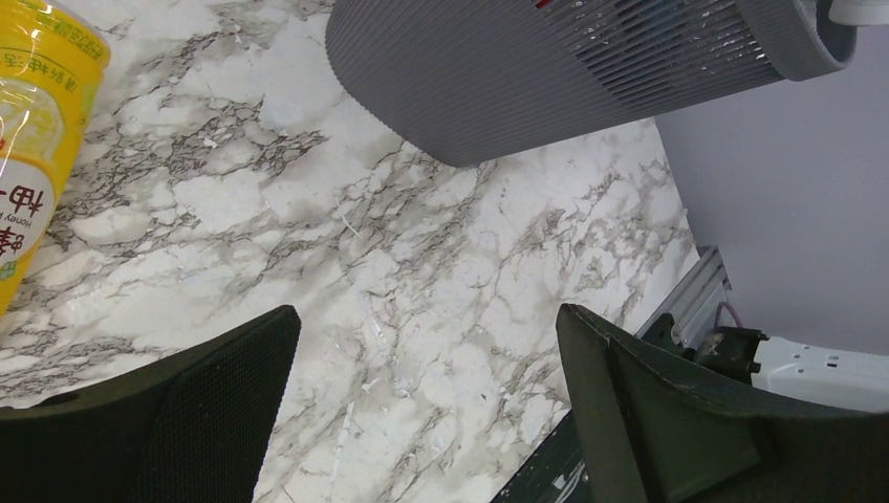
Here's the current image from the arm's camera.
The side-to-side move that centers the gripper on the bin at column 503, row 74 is 0.046m to the right.
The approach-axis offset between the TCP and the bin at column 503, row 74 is 0.204m.
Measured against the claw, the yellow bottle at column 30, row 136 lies left.
